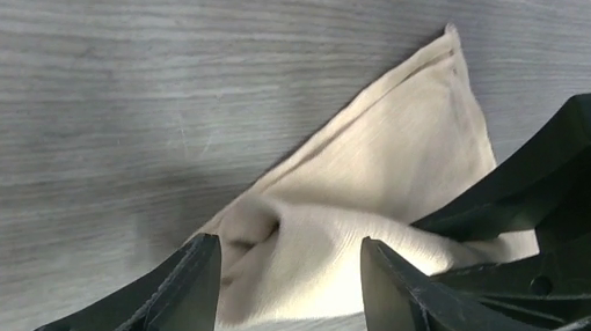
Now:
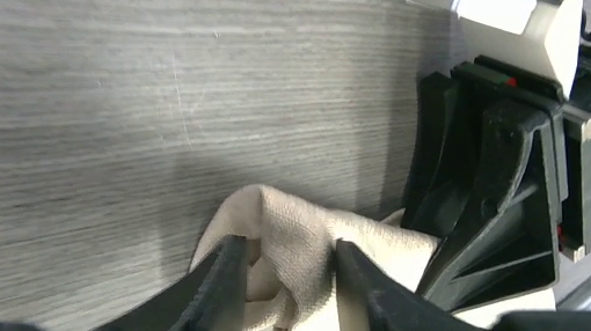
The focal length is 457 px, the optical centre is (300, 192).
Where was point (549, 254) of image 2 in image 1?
moved
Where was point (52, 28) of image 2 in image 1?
[81, 100]
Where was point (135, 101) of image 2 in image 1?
[148, 154]
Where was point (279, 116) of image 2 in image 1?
[278, 161]
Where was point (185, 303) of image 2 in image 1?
on the gripper
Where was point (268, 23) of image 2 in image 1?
[263, 83]
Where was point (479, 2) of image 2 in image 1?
moved
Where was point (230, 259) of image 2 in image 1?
on the gripper
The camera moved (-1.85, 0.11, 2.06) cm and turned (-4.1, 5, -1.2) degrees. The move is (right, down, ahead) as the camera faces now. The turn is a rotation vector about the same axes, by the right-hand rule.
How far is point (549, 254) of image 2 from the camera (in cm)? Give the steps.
Same point in image 1: it moved, so can't triangulate
Depth by eye: about 20.5 cm
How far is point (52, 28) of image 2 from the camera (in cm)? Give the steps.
Same point in image 1: (81, 100)
Lens distortion: small
With the camera's turn undone = (81, 100) rotated by (4.1, -5, 1.2) degrees = (28, 55)
Disparity in y = 55 - 28 = 27 px
Pixels from centre = 55 - 192 = -137 px
Depth = (focal length * move down - pixels from centre * move ahead) / disparity = (457 * 0.11 - (-137) * 2.06) / 27 = (50.27 - (-282.22)) / 27 = 332.49 / 27 = 12.3 cm
